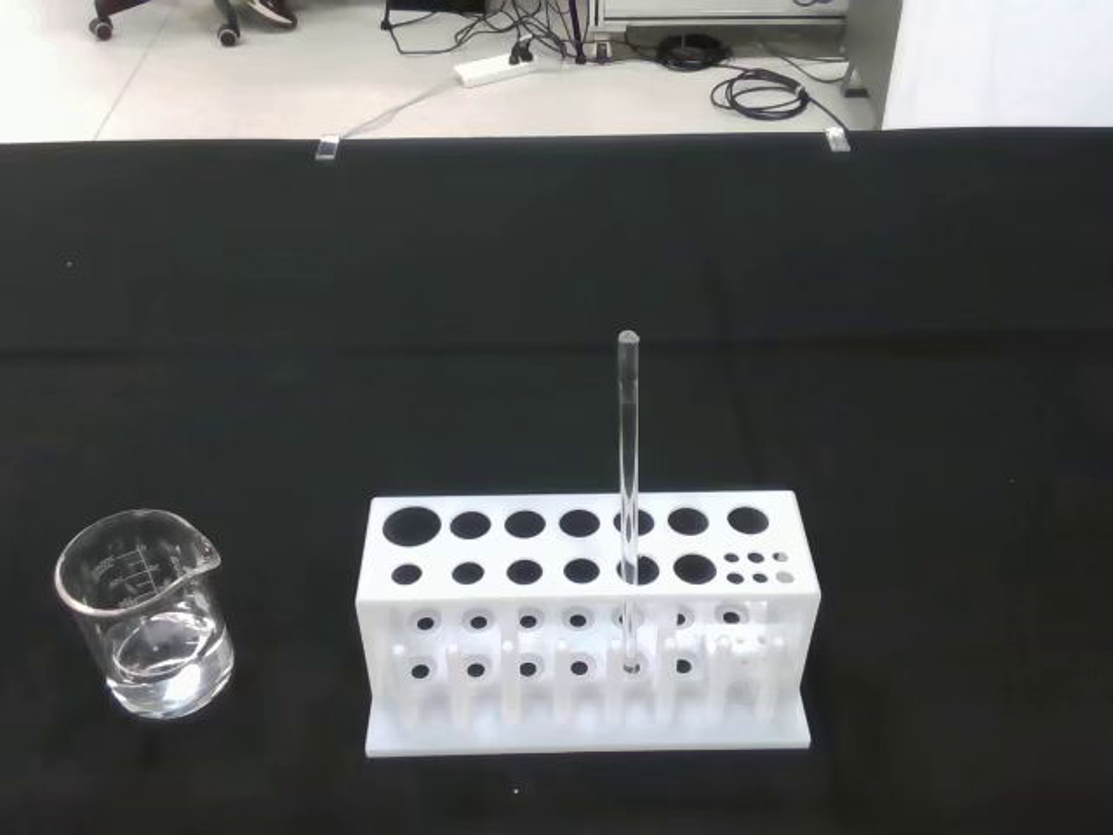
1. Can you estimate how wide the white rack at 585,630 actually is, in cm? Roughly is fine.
13 centimeters
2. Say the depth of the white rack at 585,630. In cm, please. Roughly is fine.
54 centimeters
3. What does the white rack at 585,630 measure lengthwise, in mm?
228 millimeters
